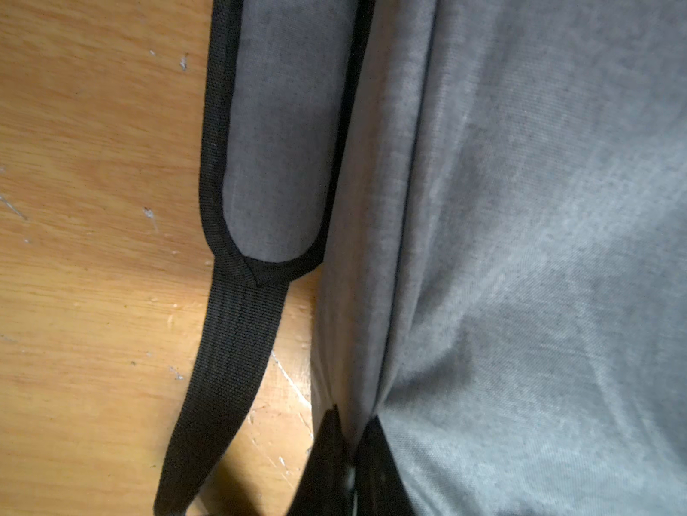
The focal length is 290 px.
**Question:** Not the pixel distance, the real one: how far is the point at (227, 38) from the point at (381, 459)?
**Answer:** About 14.3 cm

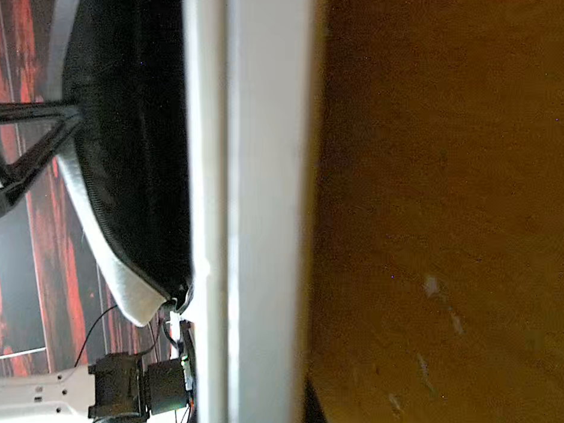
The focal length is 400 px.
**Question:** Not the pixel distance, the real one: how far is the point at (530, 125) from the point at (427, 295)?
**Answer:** About 4.9 cm

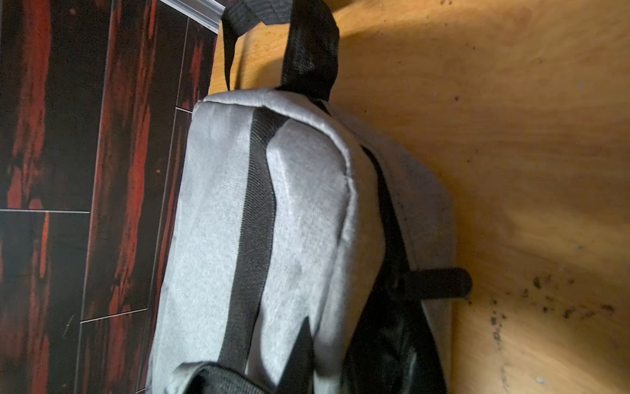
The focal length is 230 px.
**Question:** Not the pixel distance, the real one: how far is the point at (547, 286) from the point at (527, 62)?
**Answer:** About 9.3 cm

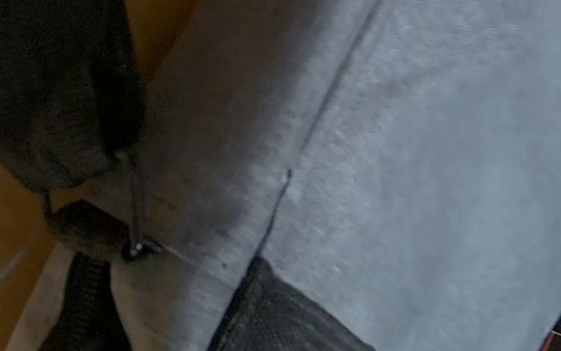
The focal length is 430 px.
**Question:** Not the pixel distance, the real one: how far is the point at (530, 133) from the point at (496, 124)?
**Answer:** About 4.2 cm

